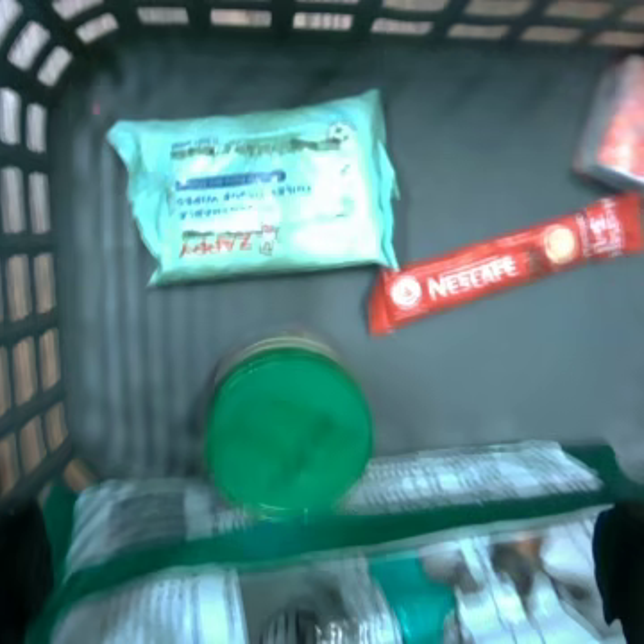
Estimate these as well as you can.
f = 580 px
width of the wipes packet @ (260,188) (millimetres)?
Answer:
Somewhere near 71 mm.
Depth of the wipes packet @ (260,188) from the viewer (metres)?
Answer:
Somewhere near 0.262 m.
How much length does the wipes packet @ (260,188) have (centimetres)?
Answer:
Roughly 12.1 cm at its longest.
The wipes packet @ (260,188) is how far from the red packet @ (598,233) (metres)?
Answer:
Straight line: 0.174 m.
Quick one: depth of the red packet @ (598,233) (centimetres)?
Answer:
The depth is 29.9 cm.
